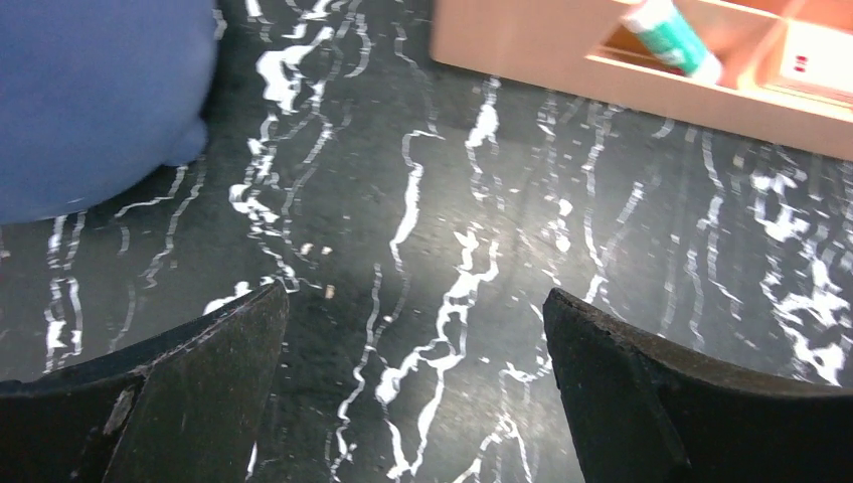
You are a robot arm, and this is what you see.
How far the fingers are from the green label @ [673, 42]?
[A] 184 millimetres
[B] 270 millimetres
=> [A]
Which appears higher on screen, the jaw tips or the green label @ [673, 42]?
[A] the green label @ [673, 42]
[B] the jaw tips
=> [A]
